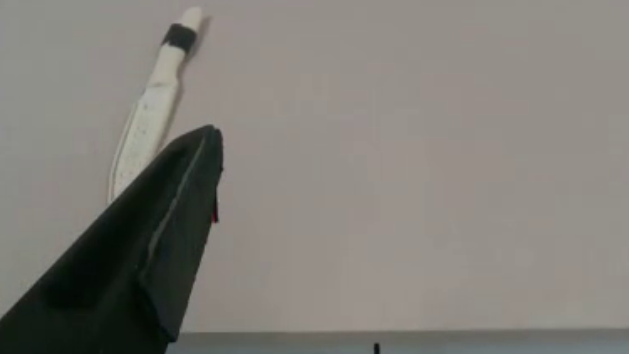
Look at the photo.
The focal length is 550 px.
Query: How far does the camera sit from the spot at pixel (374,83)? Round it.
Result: 42cm
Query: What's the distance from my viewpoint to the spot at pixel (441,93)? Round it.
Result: 41cm
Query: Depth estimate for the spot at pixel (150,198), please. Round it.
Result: 10cm
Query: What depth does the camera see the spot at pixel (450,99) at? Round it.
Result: 40cm
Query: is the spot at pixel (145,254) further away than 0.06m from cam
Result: Yep
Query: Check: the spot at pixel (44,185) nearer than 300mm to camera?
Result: Nope
